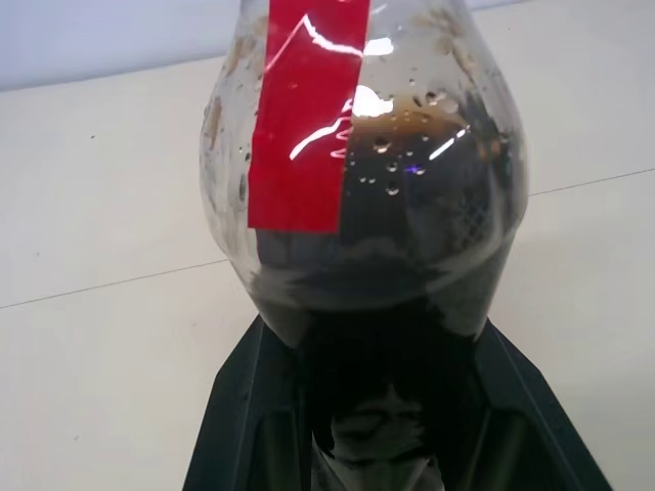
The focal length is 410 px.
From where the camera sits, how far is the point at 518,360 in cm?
6.9

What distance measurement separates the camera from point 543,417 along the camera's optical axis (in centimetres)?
6.1

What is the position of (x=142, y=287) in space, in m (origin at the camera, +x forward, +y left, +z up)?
(0.219, 0.100, -0.023)

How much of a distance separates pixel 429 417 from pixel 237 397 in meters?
0.03

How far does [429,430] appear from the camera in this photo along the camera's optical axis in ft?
0.23

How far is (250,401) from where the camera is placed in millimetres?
61

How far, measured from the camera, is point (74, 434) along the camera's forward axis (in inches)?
6.30

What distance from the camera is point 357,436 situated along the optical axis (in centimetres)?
6.9

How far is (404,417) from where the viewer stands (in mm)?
67

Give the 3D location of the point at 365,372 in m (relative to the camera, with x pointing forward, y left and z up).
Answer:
(0.062, -0.006, -0.020)

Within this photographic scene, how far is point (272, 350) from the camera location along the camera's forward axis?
6.9cm

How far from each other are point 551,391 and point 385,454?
0.03 m

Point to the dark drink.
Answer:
(408, 298)
